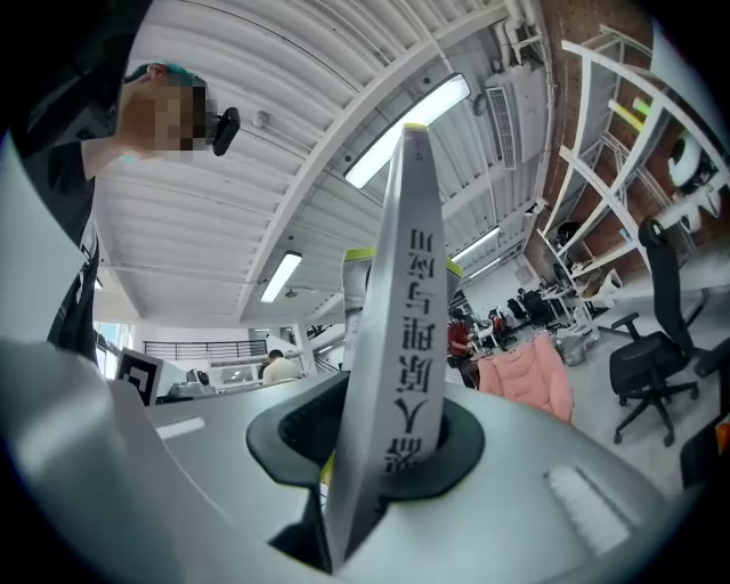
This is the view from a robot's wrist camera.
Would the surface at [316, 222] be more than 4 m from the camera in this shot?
no

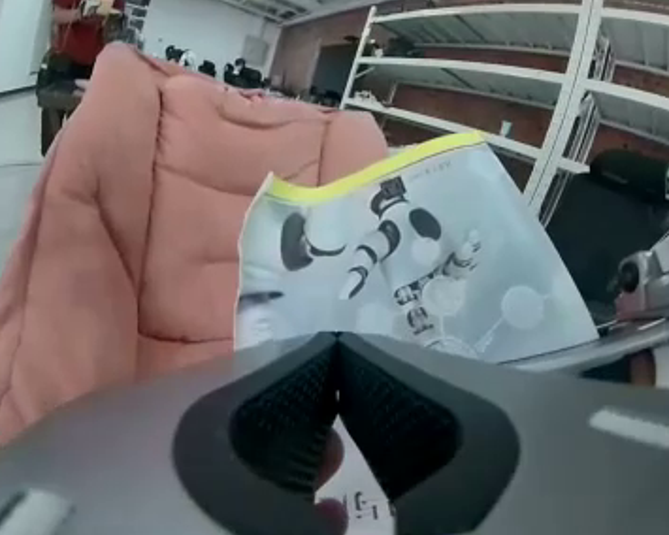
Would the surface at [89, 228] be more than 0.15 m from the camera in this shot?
yes

